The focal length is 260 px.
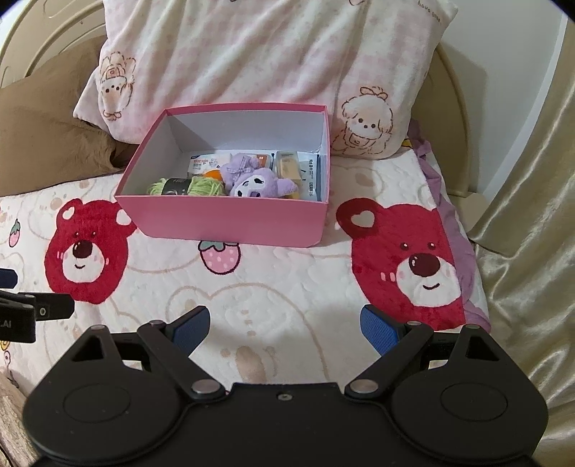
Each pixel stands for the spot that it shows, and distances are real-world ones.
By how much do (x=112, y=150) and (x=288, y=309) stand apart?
0.45m

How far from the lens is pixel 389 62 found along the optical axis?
13.15 inches

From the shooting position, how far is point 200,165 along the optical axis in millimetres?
438

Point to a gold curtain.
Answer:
(532,216)

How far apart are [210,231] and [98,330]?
11.72 inches

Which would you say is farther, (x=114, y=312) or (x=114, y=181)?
(x=114, y=181)

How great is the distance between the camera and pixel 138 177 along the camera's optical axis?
35.5cm

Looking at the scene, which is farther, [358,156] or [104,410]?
[358,156]

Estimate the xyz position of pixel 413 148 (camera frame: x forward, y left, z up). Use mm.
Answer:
(470, -260, 202)

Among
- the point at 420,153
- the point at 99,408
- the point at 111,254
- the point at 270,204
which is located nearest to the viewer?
the point at 99,408

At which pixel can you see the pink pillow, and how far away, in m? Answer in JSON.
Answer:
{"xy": [259, 65], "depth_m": 0.367}

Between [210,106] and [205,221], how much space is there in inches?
8.28

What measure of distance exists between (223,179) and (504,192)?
631mm

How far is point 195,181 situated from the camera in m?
0.35

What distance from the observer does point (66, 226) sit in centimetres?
40.9

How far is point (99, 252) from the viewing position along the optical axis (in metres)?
0.38

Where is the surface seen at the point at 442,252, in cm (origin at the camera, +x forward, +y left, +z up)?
(35.8, -24.0, -0.6)

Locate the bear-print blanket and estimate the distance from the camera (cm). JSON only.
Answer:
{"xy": [287, 280], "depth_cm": 35.7}

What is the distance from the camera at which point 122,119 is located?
0.40 meters

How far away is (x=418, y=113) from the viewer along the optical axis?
0.52 m
